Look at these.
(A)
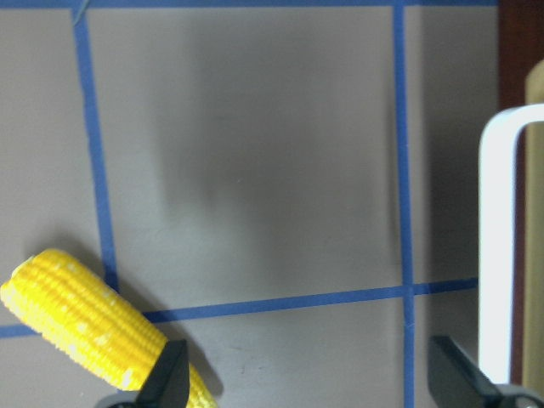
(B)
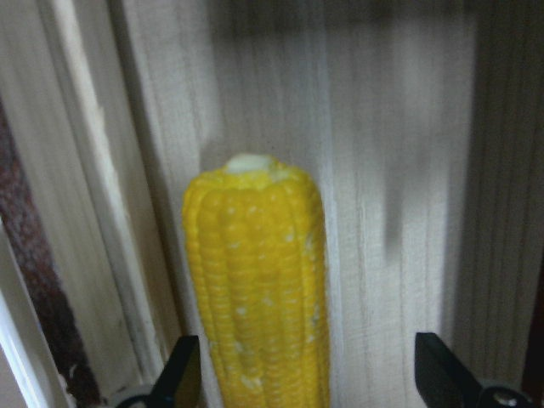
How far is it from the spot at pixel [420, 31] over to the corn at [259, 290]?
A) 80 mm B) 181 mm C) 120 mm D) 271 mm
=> C
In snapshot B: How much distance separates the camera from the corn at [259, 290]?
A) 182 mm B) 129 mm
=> B
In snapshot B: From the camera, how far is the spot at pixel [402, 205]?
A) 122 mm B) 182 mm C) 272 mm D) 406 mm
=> B
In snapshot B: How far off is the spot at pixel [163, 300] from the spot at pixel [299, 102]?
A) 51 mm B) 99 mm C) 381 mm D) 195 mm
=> B
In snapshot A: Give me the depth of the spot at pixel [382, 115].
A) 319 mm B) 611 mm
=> A
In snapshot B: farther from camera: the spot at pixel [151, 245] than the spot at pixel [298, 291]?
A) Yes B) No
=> A
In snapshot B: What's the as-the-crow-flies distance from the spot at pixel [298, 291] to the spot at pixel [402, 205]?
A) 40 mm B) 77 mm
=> B
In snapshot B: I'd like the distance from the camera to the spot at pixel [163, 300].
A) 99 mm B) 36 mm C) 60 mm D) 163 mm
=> D
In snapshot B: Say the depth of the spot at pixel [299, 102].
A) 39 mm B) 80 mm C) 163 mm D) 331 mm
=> C
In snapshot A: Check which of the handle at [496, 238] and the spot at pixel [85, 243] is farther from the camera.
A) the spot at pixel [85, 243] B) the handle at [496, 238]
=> A
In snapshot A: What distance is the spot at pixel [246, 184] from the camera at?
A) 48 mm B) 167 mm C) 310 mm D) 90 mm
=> C
